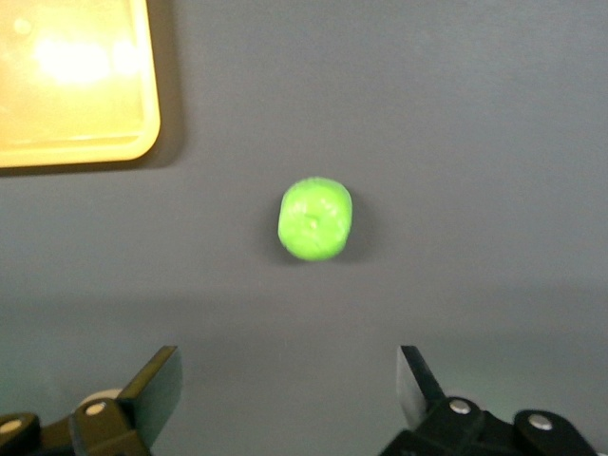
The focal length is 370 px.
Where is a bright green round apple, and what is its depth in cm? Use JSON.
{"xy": [315, 218], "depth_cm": 31.0}
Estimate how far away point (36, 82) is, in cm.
36.0
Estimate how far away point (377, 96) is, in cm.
34.5
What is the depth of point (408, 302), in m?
0.380
